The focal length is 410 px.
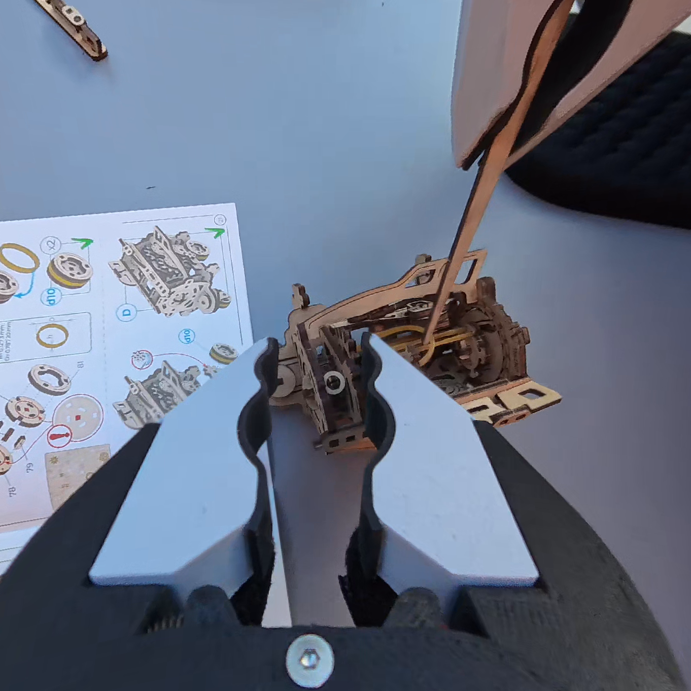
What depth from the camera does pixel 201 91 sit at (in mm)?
244

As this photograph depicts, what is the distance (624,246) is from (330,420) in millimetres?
227

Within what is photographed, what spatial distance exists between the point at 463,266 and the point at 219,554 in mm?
187

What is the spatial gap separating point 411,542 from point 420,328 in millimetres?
105

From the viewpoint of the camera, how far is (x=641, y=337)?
9.71 inches

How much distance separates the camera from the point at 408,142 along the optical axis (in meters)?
0.257

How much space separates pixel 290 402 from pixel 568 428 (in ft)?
0.501

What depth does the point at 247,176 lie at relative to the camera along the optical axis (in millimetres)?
235

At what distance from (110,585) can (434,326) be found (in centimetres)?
12.8

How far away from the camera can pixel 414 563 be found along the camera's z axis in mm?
64

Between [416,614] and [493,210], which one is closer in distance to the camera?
[416,614]

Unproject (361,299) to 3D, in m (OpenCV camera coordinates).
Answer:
(0.006, -0.016, 0.154)

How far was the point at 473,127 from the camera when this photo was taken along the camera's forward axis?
4.84 inches

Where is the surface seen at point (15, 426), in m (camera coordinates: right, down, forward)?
(-0.152, 0.037, 0.178)

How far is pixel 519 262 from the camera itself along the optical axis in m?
0.247

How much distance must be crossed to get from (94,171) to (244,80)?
0.102 meters

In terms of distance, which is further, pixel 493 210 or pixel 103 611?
pixel 493 210

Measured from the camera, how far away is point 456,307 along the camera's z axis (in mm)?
170

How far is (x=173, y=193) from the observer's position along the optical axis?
22.5cm

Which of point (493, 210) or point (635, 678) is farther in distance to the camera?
point (493, 210)

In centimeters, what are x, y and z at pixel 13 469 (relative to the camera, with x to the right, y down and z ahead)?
(-15.0, 5.6, 17.3)
